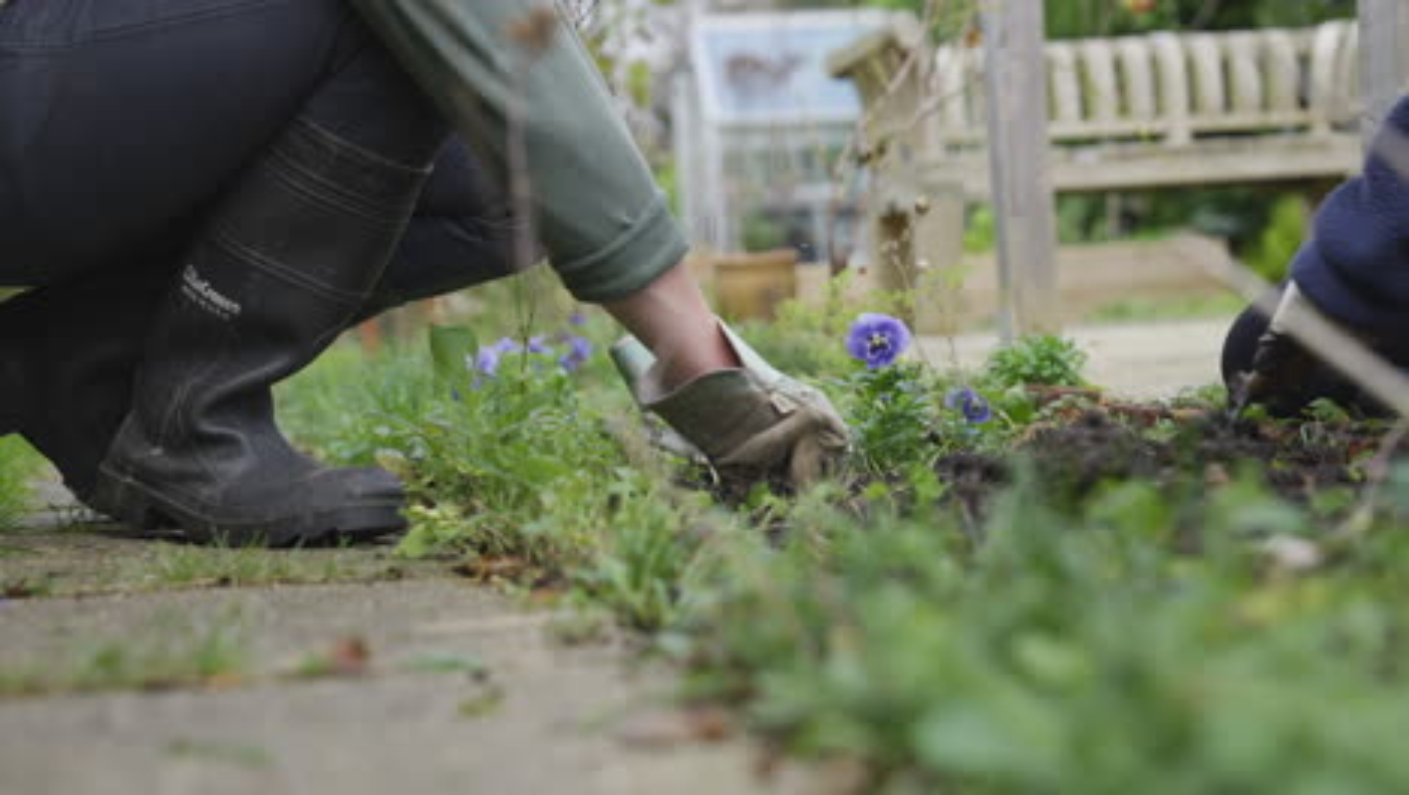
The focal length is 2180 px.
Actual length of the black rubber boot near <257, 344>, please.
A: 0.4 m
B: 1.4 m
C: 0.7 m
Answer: A
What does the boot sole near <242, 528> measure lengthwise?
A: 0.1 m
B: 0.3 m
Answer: B
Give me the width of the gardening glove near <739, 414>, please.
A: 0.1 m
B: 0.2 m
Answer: A
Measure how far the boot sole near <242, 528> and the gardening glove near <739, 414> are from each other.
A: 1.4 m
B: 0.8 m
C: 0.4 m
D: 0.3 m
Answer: C
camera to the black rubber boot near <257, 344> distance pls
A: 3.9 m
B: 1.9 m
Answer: B
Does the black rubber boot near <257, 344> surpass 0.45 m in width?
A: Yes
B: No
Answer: B
